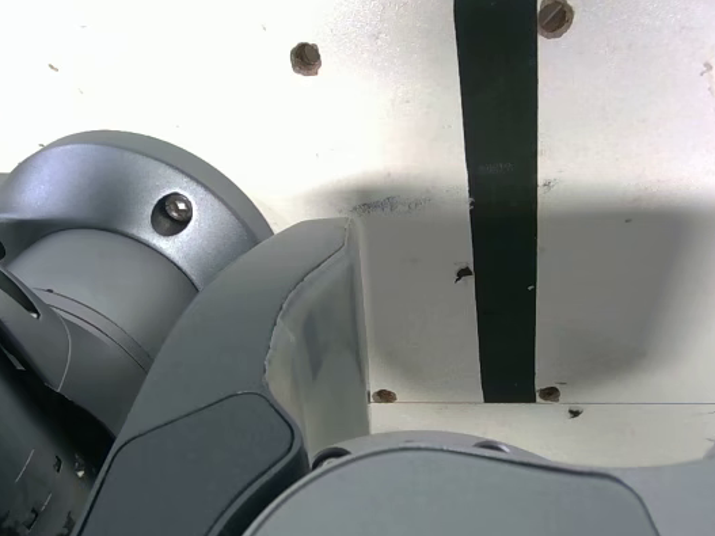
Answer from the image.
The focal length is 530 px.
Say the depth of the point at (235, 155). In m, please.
0.17
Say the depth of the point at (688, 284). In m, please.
0.17
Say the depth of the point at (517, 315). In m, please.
0.19
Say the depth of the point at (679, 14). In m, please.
0.13
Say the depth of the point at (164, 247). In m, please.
0.16
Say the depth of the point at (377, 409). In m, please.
0.23
